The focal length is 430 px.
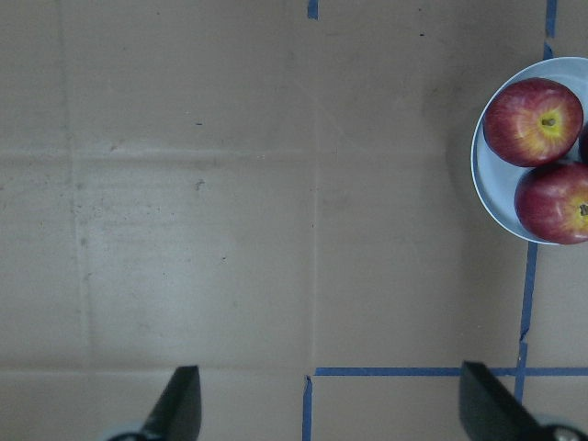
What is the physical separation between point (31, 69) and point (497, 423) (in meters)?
0.490

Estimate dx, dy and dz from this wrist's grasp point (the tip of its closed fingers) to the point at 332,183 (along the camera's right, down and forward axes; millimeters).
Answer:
(26, -98, 283)

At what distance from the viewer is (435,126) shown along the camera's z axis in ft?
1.427

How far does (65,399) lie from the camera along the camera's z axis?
476mm

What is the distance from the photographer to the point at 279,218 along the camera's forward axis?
0.449 m

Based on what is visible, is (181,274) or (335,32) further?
(181,274)

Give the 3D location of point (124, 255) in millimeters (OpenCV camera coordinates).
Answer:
(-181, 36, 453)

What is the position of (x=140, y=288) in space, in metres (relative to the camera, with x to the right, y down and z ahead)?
(-0.167, 0.071, 0.459)

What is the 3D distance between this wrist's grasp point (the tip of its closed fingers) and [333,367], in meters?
0.331

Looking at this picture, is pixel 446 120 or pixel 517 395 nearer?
pixel 446 120

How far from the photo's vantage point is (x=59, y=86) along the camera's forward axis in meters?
0.428

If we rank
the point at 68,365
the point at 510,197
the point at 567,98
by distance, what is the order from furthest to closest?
the point at 68,365
the point at 510,197
the point at 567,98

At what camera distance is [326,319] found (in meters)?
0.465

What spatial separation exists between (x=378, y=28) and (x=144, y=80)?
0.239 m

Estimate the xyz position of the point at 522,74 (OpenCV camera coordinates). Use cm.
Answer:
(21.9, -14.2, 41.0)

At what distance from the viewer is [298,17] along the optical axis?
1.375ft

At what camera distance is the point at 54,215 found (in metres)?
0.446

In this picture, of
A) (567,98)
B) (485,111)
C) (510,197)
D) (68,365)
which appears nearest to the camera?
(567,98)

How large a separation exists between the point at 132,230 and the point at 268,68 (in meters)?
0.218

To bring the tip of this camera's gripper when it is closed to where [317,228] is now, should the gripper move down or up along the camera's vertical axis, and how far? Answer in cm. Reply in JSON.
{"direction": "up", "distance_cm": 5.1}

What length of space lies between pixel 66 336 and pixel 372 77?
42.7 centimetres

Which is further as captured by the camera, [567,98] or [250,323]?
[250,323]

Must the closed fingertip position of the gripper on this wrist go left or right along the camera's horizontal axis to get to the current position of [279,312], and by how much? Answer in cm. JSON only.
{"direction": "left", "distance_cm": 2.9}

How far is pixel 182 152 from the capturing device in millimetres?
438

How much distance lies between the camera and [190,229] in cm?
45.0

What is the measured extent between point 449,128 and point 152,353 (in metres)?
0.397

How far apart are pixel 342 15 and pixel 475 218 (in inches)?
9.75
